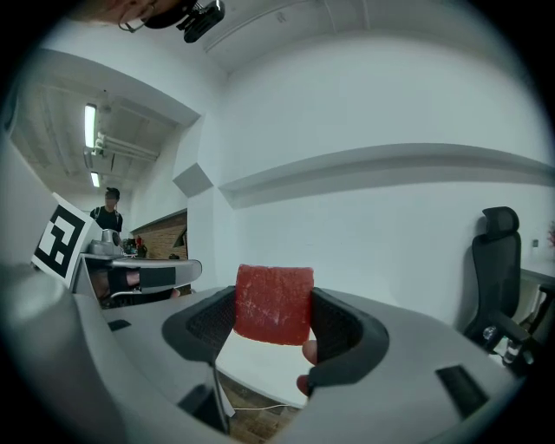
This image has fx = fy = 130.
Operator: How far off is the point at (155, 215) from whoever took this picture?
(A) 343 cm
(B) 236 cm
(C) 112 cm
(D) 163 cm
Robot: (D)
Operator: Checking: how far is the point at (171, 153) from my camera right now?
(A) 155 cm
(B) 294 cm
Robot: (A)
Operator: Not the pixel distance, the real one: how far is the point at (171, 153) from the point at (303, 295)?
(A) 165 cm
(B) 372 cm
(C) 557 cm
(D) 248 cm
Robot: (D)
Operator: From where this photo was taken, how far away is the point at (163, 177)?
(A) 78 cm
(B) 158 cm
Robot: (B)
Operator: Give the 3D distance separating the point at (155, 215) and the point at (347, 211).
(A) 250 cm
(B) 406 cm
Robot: (A)
